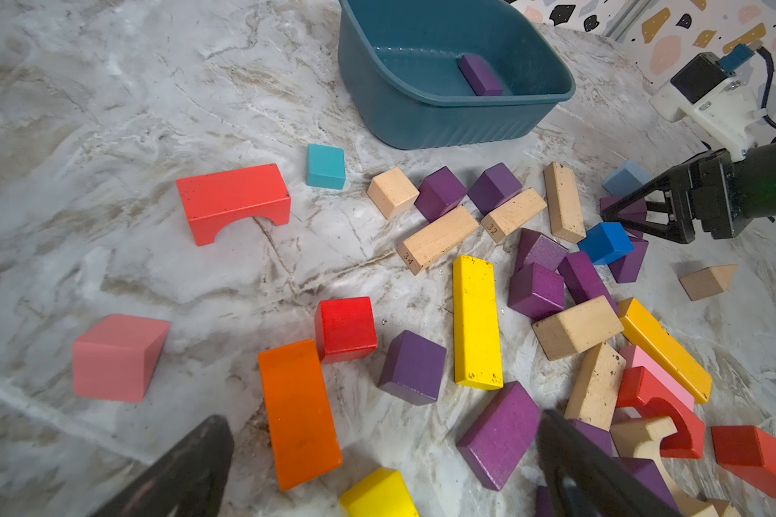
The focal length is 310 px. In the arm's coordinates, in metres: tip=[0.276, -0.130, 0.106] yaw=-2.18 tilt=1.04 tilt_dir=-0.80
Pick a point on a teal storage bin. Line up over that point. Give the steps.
Teal storage bin: at (412, 23)
Going straight down, the gripper lands at: (334, 435)
Gap right in the image ≈ 0.048 m
Gap up in the image ≈ 0.372 m
Image right, in the arm's axes = (cos(yaw), sin(yaw)) = (cos(-2.18), sin(-2.18)) = (-0.572, -0.820)
Image up, in the arm's axes = (-sin(yaw), cos(yaw)) = (0.820, -0.572)
Move = gap right × image right + gap up × image up = 0.048 × (-0.572, -0.820) + 0.372 × (0.820, -0.572) = (0.278, -0.252) m
Target = tip + move = (0.276, -0.130) + (0.278, -0.252) = (0.554, -0.382) m
Length of the move = √(0.278² + (-0.252)²) = 0.375 m
Already lined up (within 0.02 m)? 0.375 ≥ 0.02, so no
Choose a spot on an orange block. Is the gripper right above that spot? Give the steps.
Orange block: at (306, 449)
Going straight down, the gripper lands at: (334, 435)
Gap right in the image ≈ -0.018 m
Gap up in the image ≈ -0.006 m
Image right, in the arm's axes = (cos(yaw), sin(yaw)) = (cos(-2.18), sin(-2.18)) = (-0.572, -0.820)
Image up, in the arm's axes = (-sin(yaw), cos(yaw)) = (0.820, -0.572)
Move = gap right × image right + gap up × image up = -0.018 × (-0.572, -0.820) + (-0.006) × (0.820, -0.572) = (0.005, 0.018) m
Target = tip + move = (0.276, -0.130) + (0.005, 0.018) = (0.281, -0.112) m
Length of the move = √(0.005² + 0.018²) = 0.019 m
Lined up (within 0.02 m)? 0.019 < 0.02, so yes
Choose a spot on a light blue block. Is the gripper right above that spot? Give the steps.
Light blue block: at (324, 156)
Going straight down, the gripper lands at: (334, 435)
Gap right in the image ≈ -0.027 m
Gap up in the image ≈ 0.173 m
Image right, in the arm's axes = (cos(yaw), sin(yaw)) = (cos(-2.18), sin(-2.18)) = (-0.572, -0.820)
Image up, in the arm's axes = (-sin(yaw), cos(yaw)) = (0.820, -0.572)
Move = gap right × image right + gap up × image up = -0.027 × (-0.572, -0.820) + 0.173 × (0.820, -0.572) = (0.157, -0.077) m
Target = tip + move = (0.276, -0.130) + (0.157, -0.077) = (0.433, -0.207) m
Length of the move = √(0.157² + (-0.077)²) = 0.175 m
Lined up (within 0.02 m)? 0.175 ≥ 0.02, so no
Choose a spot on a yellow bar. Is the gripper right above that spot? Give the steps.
Yellow bar: at (645, 332)
Going straight down, the gripper lands at: (334, 435)
Gap right in the image ≈ 0.261 m
Gap up in the image ≈ 0.073 m
Image right, in the arm's axes = (cos(yaw), sin(yaw)) = (cos(-2.18), sin(-2.18)) = (-0.572, -0.820)
Image up, in the arm's axes = (-sin(yaw), cos(yaw)) = (0.820, -0.572)
Move = gap right × image right + gap up × image up = 0.261 × (-0.572, -0.820) + 0.073 × (0.820, -0.572) = (-0.089, -0.256) m
Target = tip + move = (0.276, -0.130) + (-0.089, -0.256) = (0.187, -0.386) m
Length of the move = √((-0.089)² + (-0.256)²) = 0.271 m
Lined up (within 0.02 m)? 0.271 ≥ 0.02, so no
